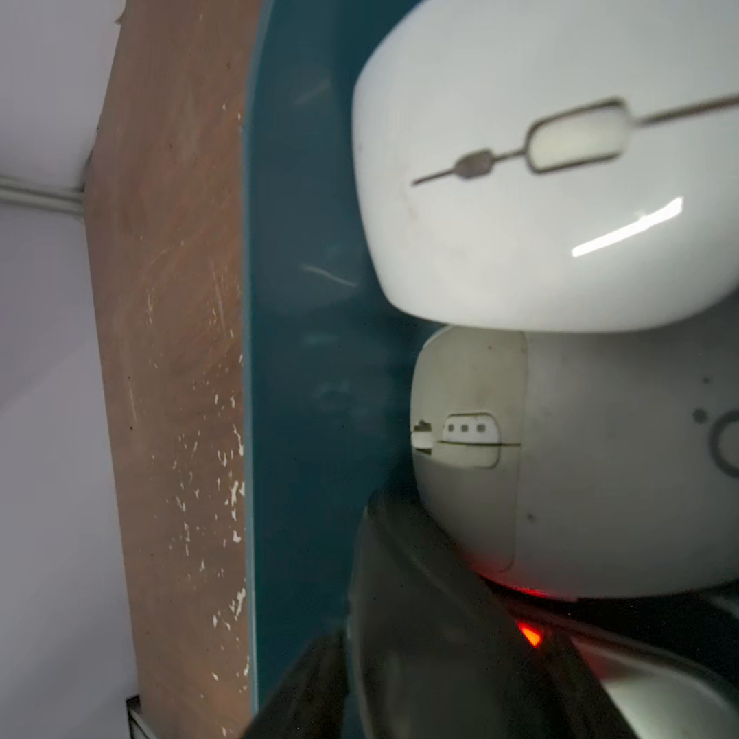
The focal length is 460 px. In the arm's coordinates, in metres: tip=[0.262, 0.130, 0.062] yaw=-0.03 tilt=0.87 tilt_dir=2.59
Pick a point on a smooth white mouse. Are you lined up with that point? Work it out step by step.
Smooth white mouse: pixel (624, 464)
Where the gripper would land if lowered vertically: (569, 581)
Offset right in the picture ~ 0.029 m
Offset up in the picture ~ 0.040 m
Picture right, in the arm's axes = (cos(yaw), sin(yaw)) = (cos(-0.03), sin(-0.03)) = (1.000, -0.030)
Picture up, in the arm's axes = (-sin(yaw), cos(yaw)) = (0.030, 1.000)
Move = offset right * picture right + offset up * picture up = 0.029 * (1.000, -0.030) + 0.040 * (0.030, 1.000) = (0.030, 0.039) m
Goal = tip + move = (0.262, 0.130) + (0.030, 0.039) = (0.292, 0.169) m
Length of the move = sqrt(0.030**2 + 0.039**2) = 0.049 m
Lined up (within 0.02 m)? 0.049 >= 0.02, so no
